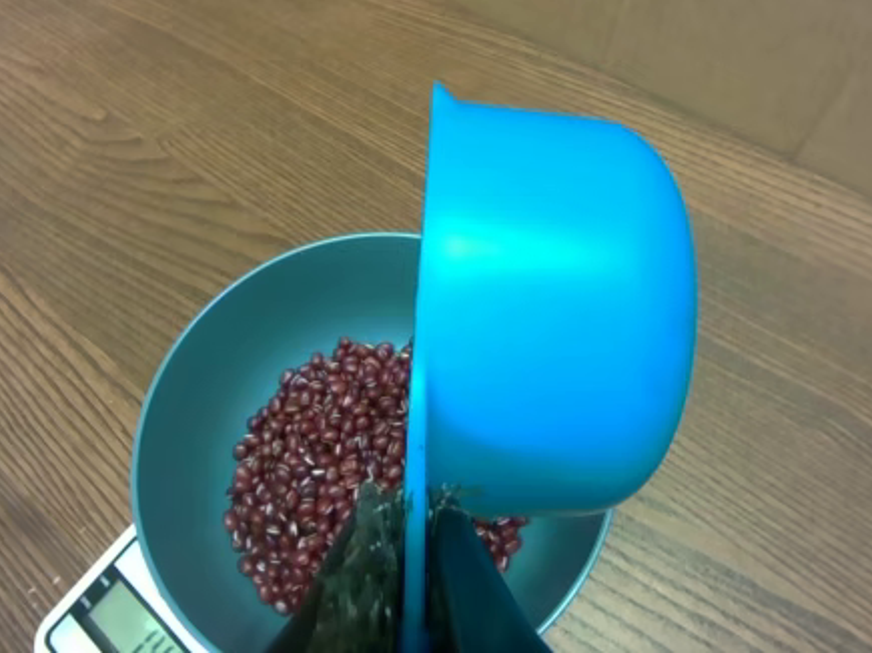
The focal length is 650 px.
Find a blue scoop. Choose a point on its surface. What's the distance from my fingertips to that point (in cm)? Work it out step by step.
Where the fingertips would meet: pixel (421, 527), depth ≈ 9.5 cm
Blue scoop: pixel (556, 289), depth ≈ 9.2 cm
Forward = object depth − fingertip depth = 9.2 − 9.5 = -0.3 cm
Right of the fingertips ≈ 1.9 cm
Down from the fingertips ≈ -3.5 cm
Straight-line distance = √(forward² + right² + down²) = √((-0.3)² + 1.9² + (-3.5)²) = 4.0 cm
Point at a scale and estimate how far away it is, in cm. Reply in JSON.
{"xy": [111, 619], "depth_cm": 27.0}
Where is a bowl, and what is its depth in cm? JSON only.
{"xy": [333, 291], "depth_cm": 28.5}
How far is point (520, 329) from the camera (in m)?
0.092
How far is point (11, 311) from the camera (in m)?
0.371
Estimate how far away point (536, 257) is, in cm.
9.3
